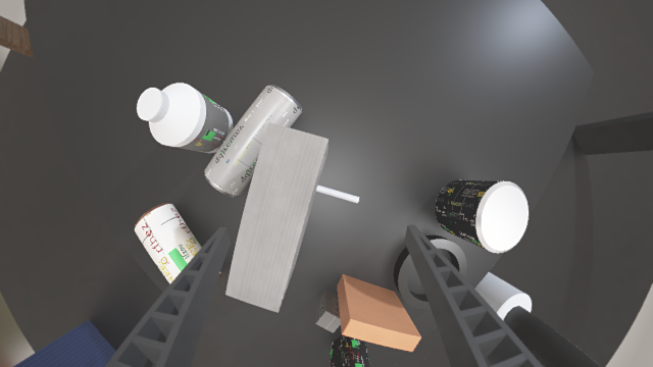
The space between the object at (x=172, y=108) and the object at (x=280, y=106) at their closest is 0.8 cm.
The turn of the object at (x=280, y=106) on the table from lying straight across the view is 53°.
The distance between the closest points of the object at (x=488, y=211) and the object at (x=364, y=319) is 10.8 cm.
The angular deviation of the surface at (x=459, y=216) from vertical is 0°.
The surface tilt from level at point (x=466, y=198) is 90°.
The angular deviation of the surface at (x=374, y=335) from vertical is 90°.
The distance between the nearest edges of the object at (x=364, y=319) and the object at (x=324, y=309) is 1.0 cm.
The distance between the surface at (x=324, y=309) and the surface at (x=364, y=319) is 6.6 cm.
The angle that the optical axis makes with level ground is 89°.
